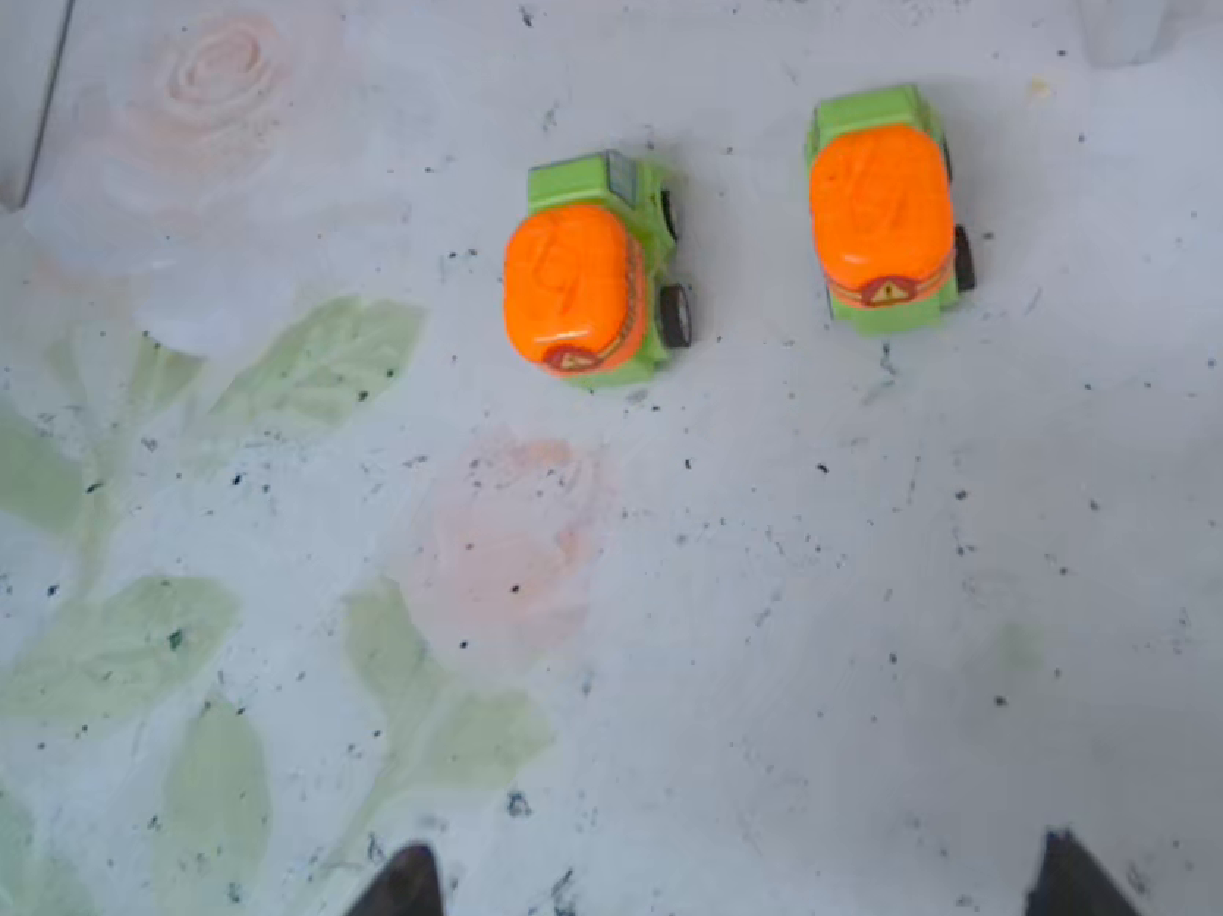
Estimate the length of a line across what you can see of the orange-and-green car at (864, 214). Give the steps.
Actual span ~ 2.5 cm
Edge pixels: (814, 226), (950, 196)
Span in pixels = sqrt((950 - 814)**2 + (226 - 196)**2) = 139 px
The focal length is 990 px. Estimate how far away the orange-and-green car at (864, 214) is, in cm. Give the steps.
Depth = focal length * actual span / span in pixels = 990 * 2.5 / 139 = 17.8 cm
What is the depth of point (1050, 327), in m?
0.20
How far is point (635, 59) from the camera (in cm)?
24.2
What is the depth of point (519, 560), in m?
0.21
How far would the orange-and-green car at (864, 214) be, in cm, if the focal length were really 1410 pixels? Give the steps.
Depth = focal length * actual span / span in pixels = 1410 * 2.5 / 139 = 25.4 cm
